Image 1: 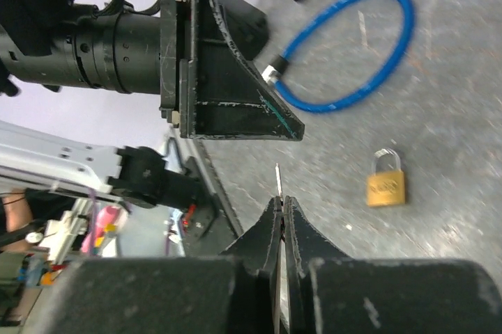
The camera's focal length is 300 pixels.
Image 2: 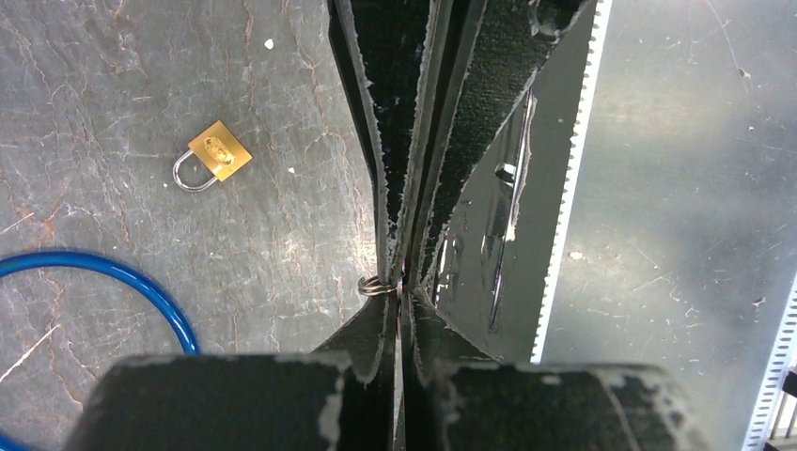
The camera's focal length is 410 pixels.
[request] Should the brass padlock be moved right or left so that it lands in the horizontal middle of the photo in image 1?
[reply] left
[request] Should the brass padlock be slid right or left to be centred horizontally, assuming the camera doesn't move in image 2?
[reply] right
